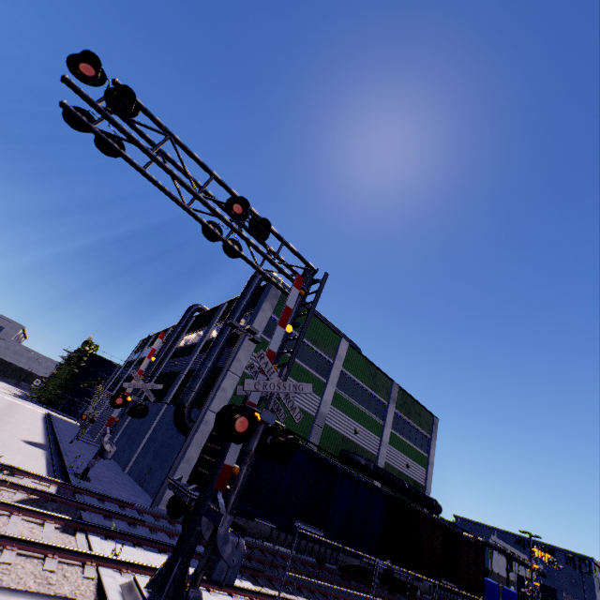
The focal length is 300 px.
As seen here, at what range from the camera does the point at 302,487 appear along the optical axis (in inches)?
573

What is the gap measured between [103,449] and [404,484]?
22.5 m

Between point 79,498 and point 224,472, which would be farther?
point 79,498

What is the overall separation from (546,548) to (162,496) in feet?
348

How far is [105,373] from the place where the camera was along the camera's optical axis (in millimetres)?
63562

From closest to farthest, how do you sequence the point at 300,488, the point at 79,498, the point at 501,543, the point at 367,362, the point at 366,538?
the point at 79,498 < the point at 300,488 < the point at 366,538 < the point at 367,362 < the point at 501,543

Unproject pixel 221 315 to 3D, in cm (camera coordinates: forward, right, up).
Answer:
(2753, -718, -142)

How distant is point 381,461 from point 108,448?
20865 millimetres

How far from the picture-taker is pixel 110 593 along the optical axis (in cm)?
577

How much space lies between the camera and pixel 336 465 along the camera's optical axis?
15953 mm

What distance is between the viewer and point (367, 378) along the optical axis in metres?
27.2

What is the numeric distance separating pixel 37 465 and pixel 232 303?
54.1 ft

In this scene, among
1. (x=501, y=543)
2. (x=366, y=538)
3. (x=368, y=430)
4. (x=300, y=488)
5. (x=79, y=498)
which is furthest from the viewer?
(x=501, y=543)

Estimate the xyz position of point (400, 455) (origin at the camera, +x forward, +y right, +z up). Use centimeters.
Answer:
(2795, 939, -1446)

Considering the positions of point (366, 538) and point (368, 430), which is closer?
point (366, 538)

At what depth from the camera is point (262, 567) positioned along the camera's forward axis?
1248 centimetres

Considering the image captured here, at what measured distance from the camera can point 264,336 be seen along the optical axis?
21.1 meters

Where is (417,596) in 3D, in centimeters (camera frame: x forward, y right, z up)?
(2189, 859, -2165)

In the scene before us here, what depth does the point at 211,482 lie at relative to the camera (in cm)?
689

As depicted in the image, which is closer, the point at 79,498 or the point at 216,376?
the point at 79,498

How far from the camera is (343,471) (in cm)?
1620

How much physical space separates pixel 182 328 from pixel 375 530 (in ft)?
80.2

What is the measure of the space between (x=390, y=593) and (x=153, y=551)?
15875mm
